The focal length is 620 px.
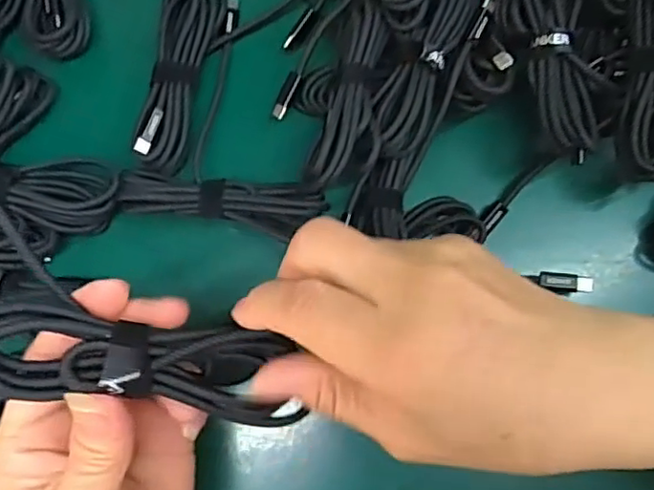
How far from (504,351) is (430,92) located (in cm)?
17.3

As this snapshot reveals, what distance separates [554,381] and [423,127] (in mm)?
167

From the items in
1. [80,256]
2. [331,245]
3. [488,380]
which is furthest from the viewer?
[80,256]

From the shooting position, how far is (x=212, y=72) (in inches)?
13.89

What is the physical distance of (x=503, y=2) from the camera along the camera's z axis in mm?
320

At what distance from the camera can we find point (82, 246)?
1.106ft

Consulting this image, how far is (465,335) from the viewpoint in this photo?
0.567 feet

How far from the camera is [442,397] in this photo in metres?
0.176

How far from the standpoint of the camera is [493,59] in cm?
30.9

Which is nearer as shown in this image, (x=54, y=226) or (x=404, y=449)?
(x=404, y=449)

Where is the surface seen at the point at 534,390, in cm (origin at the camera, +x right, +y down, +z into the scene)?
(5.9, 4.2, 17.7)

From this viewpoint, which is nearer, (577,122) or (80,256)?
(577,122)

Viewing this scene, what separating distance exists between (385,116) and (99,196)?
154 mm

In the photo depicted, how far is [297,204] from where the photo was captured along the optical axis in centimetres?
32.3

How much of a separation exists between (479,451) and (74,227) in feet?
0.787

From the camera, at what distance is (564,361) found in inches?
7.26

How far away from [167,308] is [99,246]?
0.414ft

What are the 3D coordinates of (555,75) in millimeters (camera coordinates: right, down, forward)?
(112, -83, 299)

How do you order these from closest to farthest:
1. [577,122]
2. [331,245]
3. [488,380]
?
[488,380], [331,245], [577,122]

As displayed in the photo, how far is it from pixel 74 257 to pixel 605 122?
0.290 meters

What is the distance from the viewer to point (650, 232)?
0.342 metres

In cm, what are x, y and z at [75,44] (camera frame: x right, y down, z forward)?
(-13.9, -11.1, 34.5)
